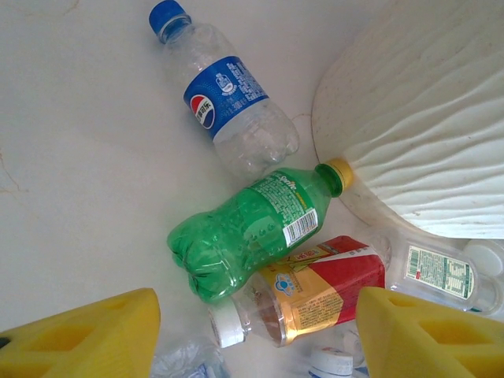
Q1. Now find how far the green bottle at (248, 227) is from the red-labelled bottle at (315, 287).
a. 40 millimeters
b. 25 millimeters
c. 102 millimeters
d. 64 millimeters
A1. d. 64 millimeters

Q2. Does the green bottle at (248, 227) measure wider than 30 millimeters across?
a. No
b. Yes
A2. b. Yes

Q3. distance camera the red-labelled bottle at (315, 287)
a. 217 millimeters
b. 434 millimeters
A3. a. 217 millimeters

